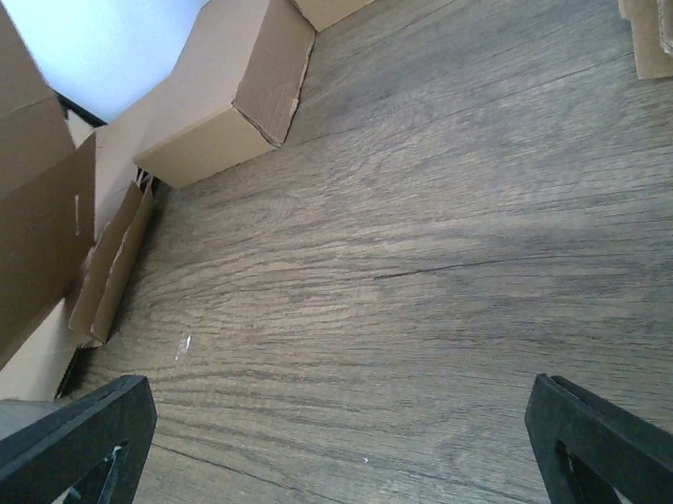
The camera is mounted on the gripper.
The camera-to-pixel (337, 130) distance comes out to three hundred forty-seven millimetres.
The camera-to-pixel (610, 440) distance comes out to seventy-one millimetres.
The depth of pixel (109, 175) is six hundred ninety millimetres.
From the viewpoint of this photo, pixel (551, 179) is two hundred ten millimetres away.
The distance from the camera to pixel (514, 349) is one hundred eighty-seven millimetres.
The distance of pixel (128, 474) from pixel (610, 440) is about ninety-six millimetres.
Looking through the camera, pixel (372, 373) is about two hundred twenty-eight millimetres away.
